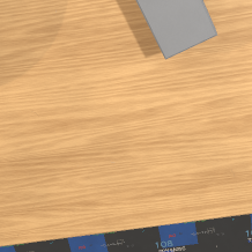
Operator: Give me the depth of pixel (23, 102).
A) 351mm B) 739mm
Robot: A)
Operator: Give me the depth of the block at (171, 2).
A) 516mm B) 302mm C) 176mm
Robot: B)
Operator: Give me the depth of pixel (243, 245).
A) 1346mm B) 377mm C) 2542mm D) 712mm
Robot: A)
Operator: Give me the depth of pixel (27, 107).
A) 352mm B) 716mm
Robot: A)
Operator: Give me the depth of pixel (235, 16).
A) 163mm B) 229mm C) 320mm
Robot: C)
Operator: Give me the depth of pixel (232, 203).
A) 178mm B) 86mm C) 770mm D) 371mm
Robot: D)
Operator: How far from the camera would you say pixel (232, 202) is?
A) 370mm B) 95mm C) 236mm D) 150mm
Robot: A)
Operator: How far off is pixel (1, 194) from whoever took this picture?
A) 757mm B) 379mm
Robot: B)
